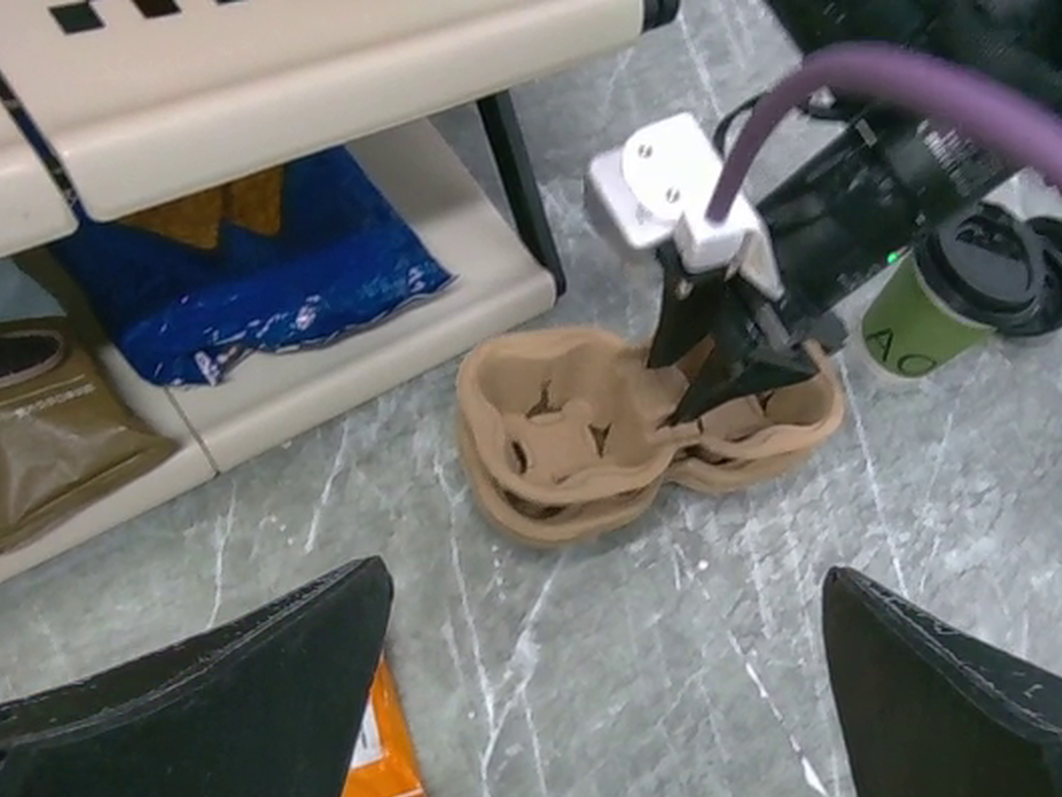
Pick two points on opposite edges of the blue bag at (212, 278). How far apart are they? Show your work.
Real size ≈ 17.0 cm
Endpoints: (91, 305), (417, 235)
Size in pixels = √((417 − 91)² + (305 − 235)²) = 333 px
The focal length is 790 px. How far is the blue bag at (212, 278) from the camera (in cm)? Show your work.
Depth = focal length × real size / size in pixels = 790 × 17.0 / 333 = 40.3 cm
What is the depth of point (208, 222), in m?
0.422
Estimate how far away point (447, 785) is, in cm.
40.6
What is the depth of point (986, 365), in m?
0.626
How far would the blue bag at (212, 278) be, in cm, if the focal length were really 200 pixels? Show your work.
Depth = focal length × real size / size in pixels = 200 × 17.0 / 333 = 10.2 cm
